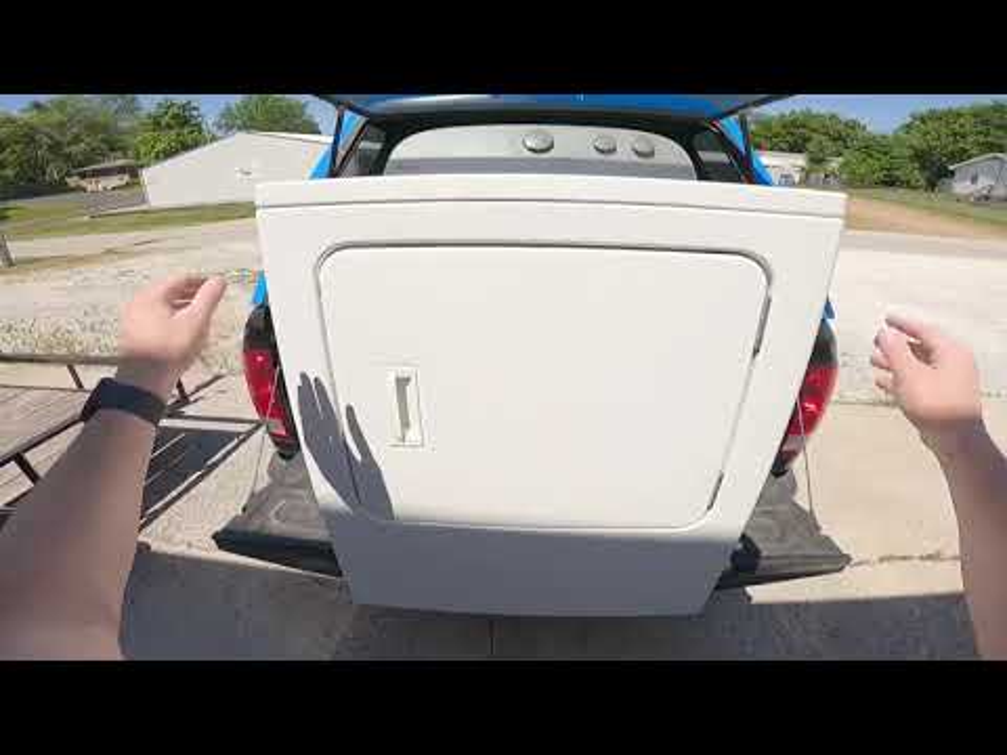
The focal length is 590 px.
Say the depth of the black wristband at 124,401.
48.7 cm

